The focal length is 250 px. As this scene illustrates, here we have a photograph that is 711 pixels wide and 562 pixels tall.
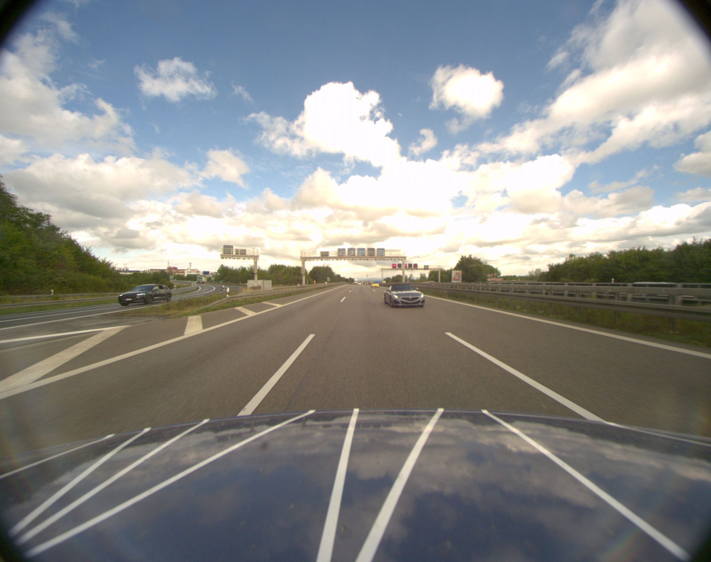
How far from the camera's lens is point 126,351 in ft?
21.9

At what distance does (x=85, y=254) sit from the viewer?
192 ft

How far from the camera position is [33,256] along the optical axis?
137 feet

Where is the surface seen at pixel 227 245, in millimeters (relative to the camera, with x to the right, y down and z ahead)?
(-22012, -6527, 42508)

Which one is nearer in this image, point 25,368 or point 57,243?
point 25,368

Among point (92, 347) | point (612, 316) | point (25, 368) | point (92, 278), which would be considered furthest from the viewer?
point (92, 278)

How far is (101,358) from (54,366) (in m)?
0.73

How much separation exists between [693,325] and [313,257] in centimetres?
4720

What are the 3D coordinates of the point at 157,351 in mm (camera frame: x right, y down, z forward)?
(-5227, 1768, 6556)

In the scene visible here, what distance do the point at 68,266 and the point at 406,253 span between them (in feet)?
215

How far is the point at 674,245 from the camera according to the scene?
43.2 meters

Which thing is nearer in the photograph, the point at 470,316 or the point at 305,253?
the point at 470,316

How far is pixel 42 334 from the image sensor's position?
932 centimetres

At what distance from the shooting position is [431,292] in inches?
1094

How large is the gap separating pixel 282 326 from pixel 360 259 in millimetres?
42044

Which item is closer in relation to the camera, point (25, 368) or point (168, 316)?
point (25, 368)

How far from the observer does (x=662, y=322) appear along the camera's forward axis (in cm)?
287

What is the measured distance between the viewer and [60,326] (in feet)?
35.7

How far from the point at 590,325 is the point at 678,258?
187ft

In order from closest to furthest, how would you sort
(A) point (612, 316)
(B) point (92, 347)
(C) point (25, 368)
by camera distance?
(A) point (612, 316), (C) point (25, 368), (B) point (92, 347)

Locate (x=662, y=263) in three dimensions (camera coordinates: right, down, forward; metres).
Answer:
(52.09, -3.54, 42.59)

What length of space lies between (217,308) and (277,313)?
503 centimetres

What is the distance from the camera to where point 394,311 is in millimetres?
13610
